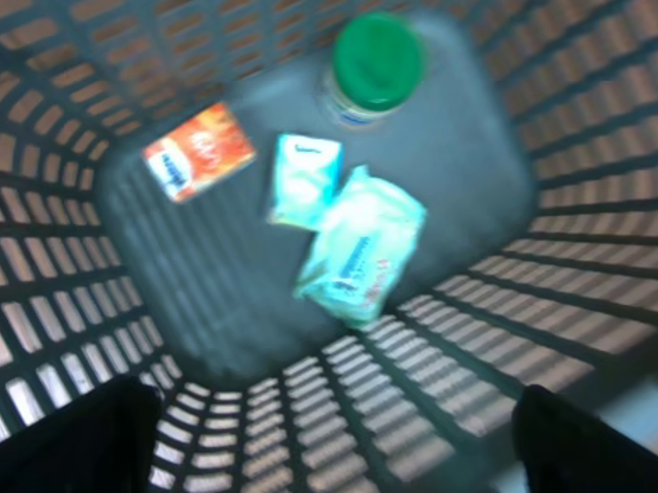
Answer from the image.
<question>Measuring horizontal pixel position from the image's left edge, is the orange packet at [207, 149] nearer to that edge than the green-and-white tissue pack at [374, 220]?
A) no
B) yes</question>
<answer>B</answer>
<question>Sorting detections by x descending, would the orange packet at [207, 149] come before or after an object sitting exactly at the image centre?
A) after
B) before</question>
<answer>A</answer>
